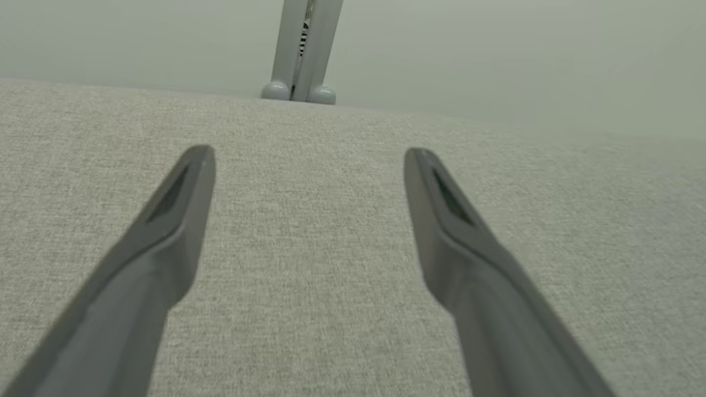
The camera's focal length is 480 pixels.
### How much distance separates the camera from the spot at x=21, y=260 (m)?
0.171m.

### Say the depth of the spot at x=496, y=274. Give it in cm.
7.6cm.

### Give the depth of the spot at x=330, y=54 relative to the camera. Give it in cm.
64.2cm.

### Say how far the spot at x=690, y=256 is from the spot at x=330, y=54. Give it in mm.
473mm.

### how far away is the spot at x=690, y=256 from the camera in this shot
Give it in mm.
293mm.

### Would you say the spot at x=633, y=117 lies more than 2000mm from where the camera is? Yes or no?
No.

